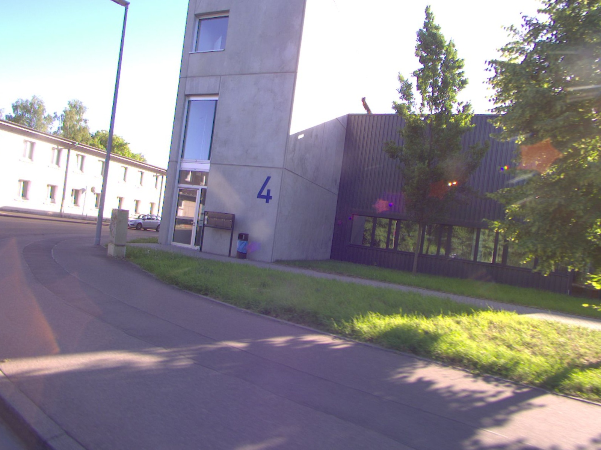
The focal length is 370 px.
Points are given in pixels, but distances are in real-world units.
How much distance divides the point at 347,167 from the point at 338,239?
3797 millimetres

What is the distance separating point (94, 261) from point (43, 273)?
2345mm

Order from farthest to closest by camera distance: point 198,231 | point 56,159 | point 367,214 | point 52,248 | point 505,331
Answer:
1. point 56,159
2. point 367,214
3. point 198,231
4. point 52,248
5. point 505,331

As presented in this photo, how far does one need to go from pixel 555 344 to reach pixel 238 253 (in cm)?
1012

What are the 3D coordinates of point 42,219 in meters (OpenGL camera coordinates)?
(-20.85, 0.42, -30.10)

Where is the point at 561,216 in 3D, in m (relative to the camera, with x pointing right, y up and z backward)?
(4.13, 0.13, -5.84)

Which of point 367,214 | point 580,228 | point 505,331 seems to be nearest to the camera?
point 580,228

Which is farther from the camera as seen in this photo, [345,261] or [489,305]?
[345,261]

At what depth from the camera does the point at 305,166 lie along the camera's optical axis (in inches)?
616

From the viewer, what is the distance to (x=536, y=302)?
1098 cm

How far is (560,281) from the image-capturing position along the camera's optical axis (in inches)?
636

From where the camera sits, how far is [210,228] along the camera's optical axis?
47.8 feet

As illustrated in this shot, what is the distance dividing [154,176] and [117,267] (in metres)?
35.3

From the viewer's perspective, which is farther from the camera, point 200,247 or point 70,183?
point 70,183

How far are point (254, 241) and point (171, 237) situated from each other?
13.8ft

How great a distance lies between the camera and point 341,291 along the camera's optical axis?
8434mm

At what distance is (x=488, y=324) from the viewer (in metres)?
7.00

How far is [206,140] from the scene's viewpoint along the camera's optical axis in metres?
17.7

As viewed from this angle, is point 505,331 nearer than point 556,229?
No

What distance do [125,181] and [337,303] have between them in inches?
1477

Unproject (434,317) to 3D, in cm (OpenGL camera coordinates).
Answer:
(253, -169, -697)

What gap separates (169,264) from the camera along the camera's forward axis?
983 centimetres

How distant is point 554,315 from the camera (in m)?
9.35
